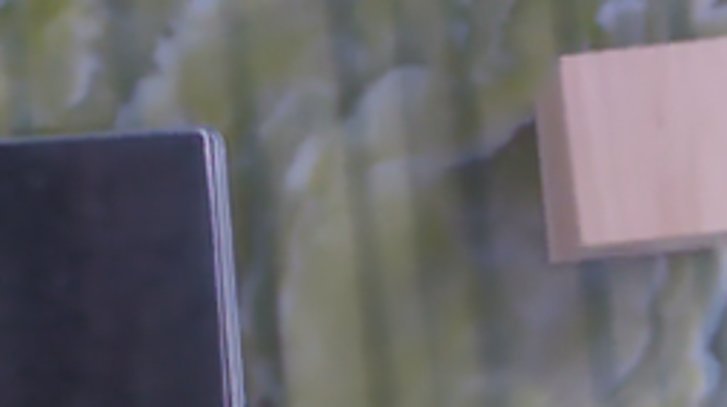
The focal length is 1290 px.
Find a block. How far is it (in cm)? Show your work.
Position in the image: (645, 113)
Edge pixels: (638, 47), (661, 249)
Size in the image = √((661 − 638)² + (249 − 47)²) = 203 px
Actual size ≈ 6.4 cm
Distance = focal length × actual size / size in the image = 1290 × 6.4 / 203 = 40.7 cm
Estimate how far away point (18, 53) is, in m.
0.47
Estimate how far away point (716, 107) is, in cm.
40.5
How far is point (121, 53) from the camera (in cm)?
46.7
